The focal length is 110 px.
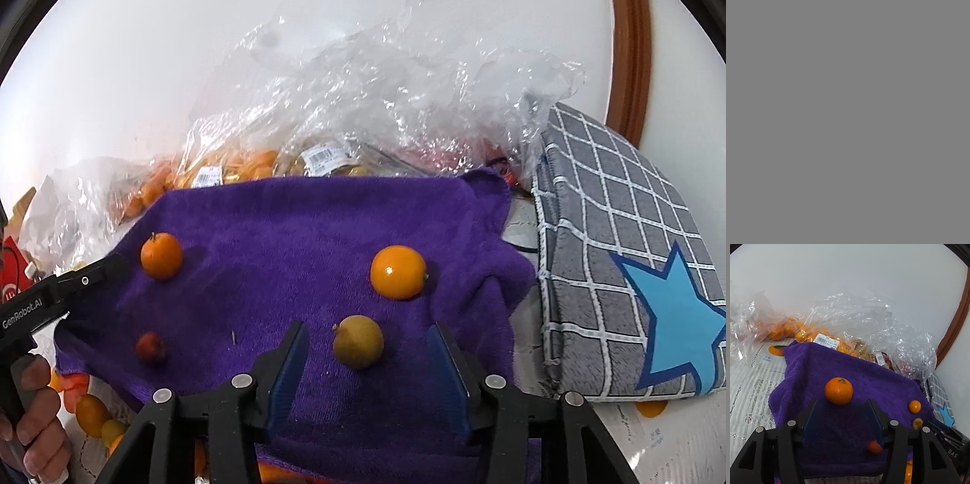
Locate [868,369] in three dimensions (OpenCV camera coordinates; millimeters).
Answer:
(42, 11, 257)

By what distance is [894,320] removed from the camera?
35.6 cm

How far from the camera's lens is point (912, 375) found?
34.8cm

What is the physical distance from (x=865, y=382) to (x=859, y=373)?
0.023m

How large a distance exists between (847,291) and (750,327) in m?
0.284

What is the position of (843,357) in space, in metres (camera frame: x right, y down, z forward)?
(-0.013, -0.013, 0.233)

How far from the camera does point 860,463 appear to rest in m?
0.104

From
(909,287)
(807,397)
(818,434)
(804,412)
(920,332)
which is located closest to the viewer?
(804,412)

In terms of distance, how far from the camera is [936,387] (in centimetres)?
37.4

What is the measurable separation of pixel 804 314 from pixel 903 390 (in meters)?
0.340

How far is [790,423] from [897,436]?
76 millimetres

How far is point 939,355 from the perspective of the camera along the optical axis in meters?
0.539

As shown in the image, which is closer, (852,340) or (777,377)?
(777,377)

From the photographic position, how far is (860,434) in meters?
0.143

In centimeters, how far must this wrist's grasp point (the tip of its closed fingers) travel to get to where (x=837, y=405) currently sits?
4.5

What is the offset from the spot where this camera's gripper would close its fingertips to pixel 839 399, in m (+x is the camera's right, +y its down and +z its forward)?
(-0.006, 0.005, 0.025)

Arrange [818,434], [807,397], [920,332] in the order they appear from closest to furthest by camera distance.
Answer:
[818,434], [807,397], [920,332]

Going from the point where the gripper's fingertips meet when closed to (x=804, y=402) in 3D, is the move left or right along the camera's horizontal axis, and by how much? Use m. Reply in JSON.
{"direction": "left", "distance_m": 0.055}

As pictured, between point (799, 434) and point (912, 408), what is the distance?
26.2 centimetres

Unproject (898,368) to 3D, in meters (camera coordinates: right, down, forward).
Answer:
(0.150, 0.012, 0.334)

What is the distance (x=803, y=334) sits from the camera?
0.250 m

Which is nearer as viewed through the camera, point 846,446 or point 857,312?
point 846,446

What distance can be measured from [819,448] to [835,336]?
0.246 meters

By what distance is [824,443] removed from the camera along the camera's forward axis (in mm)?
109

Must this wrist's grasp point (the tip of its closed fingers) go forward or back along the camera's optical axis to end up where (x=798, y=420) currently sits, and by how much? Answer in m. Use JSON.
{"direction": "back", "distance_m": 0.055}

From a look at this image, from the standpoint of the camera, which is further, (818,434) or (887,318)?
(887,318)

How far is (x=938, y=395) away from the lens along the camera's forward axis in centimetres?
35.1
